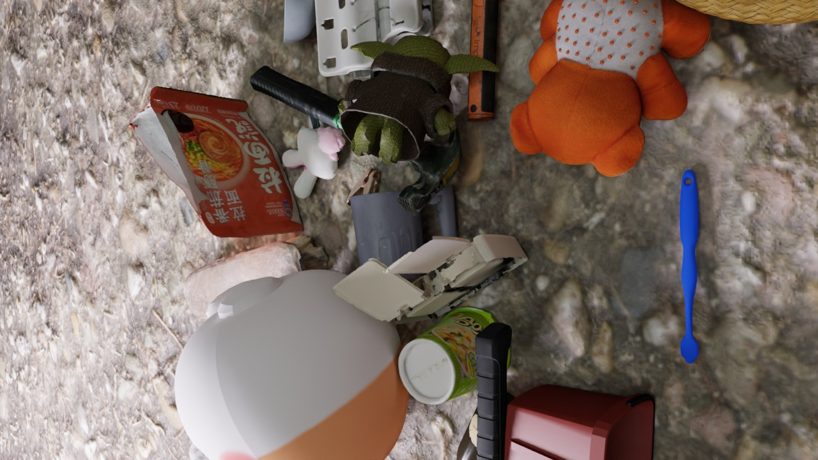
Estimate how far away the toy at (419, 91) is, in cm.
62.5
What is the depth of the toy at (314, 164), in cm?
78.6
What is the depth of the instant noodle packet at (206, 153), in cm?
79.6
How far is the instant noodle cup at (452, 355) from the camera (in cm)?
65.2
